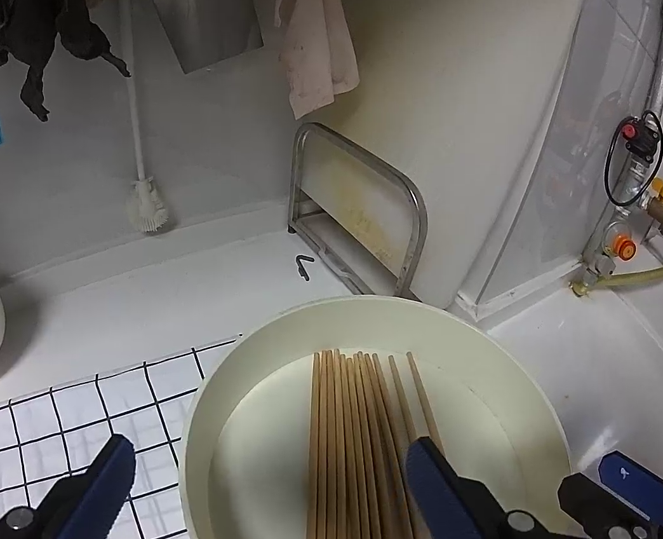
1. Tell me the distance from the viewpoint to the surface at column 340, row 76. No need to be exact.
34 cm
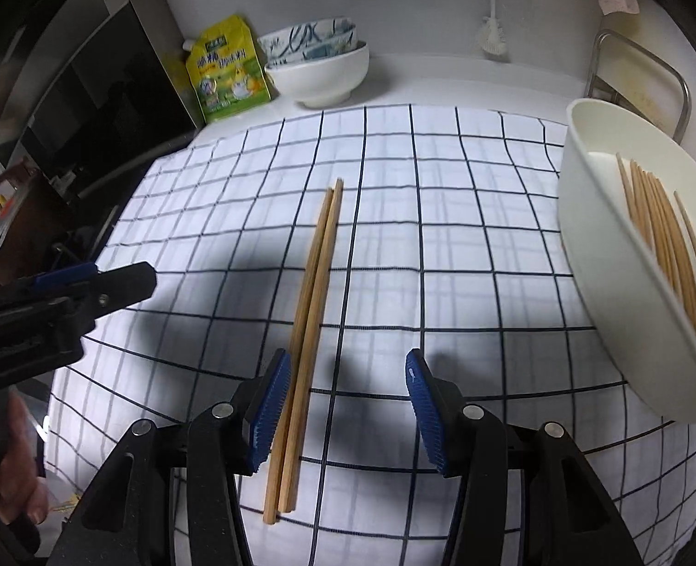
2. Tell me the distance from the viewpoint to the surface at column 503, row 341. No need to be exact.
14 cm
